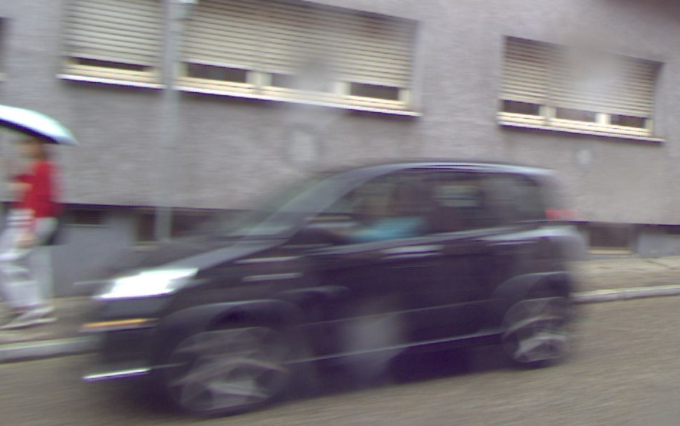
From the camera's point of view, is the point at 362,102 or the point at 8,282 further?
the point at 362,102

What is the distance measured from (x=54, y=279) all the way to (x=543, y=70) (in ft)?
22.5

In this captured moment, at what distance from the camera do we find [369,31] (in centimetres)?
960

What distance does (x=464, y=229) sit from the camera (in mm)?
5603

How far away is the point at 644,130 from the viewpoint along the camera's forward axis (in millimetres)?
10896

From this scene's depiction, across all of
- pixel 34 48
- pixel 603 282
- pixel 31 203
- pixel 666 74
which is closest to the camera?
pixel 603 282

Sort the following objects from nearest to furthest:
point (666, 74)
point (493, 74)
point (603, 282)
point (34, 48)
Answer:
point (603, 282), point (34, 48), point (493, 74), point (666, 74)

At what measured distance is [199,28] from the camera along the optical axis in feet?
29.3

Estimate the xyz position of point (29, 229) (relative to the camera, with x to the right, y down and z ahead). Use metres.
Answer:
(-2.61, 0.11, 7.04)

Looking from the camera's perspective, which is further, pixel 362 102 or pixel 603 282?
pixel 362 102

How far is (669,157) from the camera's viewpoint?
1112 cm

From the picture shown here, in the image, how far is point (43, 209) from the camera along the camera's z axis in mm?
7071

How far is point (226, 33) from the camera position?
29.6ft

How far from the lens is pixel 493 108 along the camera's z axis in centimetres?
1001

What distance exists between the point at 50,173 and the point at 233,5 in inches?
120

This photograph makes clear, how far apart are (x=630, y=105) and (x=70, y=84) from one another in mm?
7772

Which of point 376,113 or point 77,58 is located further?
point 376,113

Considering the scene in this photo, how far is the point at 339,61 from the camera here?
31.2 ft

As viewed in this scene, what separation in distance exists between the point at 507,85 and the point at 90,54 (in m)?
5.31

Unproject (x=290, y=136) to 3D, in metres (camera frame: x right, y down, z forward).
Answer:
(-0.55, -0.89, 9.12)

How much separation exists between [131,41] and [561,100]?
5.87 metres

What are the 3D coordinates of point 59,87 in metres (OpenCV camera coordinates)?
(-2.84, -1.27, 8.28)

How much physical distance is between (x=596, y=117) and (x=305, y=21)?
4.64 m
